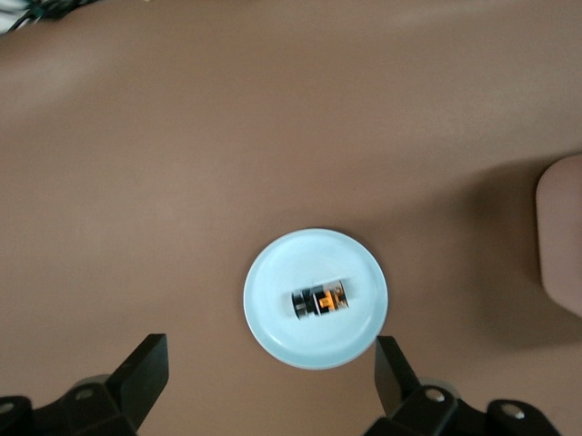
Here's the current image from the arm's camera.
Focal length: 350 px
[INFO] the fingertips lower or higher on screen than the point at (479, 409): Higher.
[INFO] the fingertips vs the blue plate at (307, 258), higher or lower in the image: Lower.
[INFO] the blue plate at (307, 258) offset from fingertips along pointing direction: 298 mm.
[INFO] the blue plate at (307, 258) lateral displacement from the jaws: Right 28 mm.
